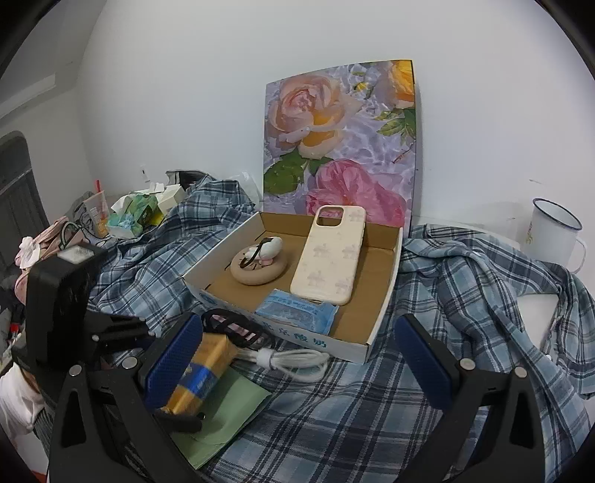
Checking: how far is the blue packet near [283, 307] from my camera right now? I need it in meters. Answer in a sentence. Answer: The blue packet near [283, 307] lies at roughly 0.217 m from the camera.
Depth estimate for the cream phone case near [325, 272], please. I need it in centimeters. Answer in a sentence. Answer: Looking through the camera, the cream phone case near [325, 272] is about 26.8 cm away.
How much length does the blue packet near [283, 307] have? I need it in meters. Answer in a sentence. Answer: The physical length of the blue packet near [283, 307] comes to roughly 0.072 m.
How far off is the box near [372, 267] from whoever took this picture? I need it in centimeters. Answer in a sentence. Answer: The distance between the lens and the box near [372, 267] is 28.8 cm.
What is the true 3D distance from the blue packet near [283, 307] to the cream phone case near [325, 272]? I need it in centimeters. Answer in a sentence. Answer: The blue packet near [283, 307] and the cream phone case near [325, 272] sit about 7.5 cm from each other.
